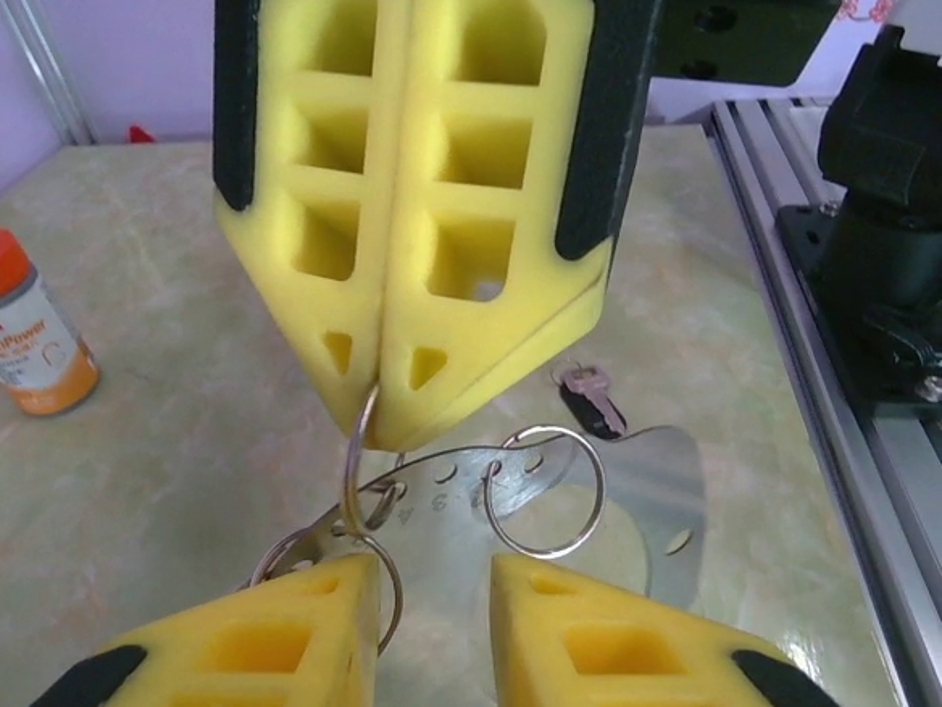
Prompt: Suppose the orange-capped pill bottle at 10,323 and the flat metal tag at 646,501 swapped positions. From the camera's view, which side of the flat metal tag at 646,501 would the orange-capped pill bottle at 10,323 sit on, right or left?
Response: right

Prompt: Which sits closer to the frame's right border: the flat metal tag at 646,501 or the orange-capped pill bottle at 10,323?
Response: the flat metal tag

